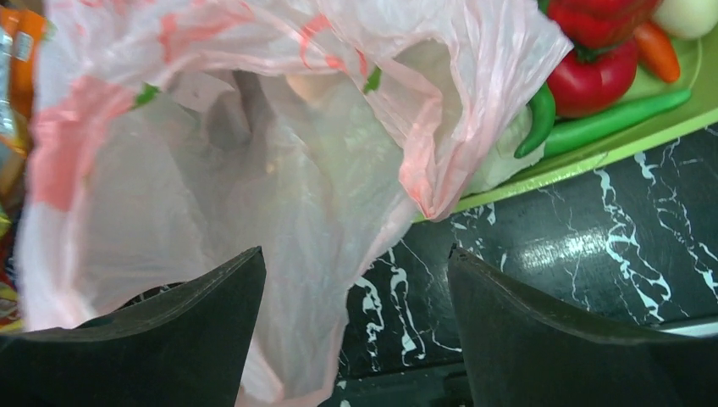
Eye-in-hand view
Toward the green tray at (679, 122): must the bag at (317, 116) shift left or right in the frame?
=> right
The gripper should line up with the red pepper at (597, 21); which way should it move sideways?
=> right
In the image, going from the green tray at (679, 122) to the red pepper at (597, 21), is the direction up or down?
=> up
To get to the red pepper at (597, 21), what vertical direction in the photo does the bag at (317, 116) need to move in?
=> up
